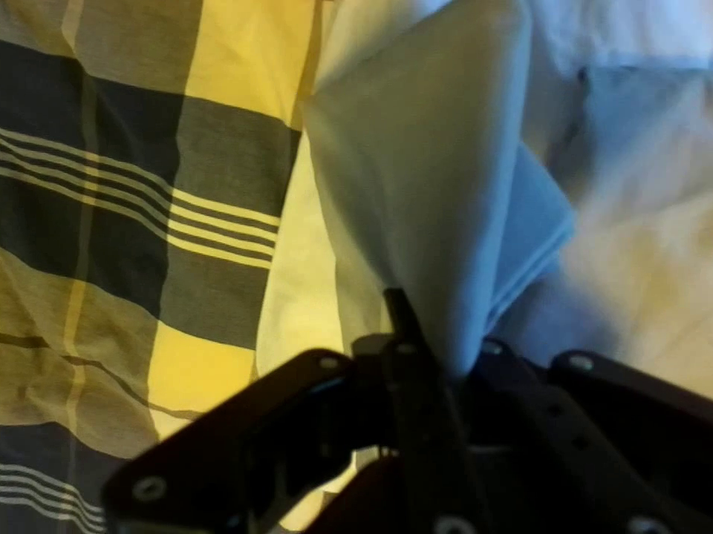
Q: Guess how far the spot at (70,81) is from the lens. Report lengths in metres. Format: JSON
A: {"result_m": 0.341}
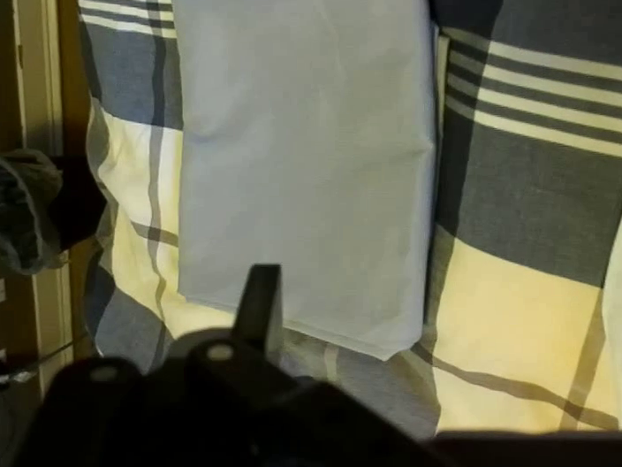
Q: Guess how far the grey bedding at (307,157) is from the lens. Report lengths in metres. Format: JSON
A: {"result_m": 0.374}
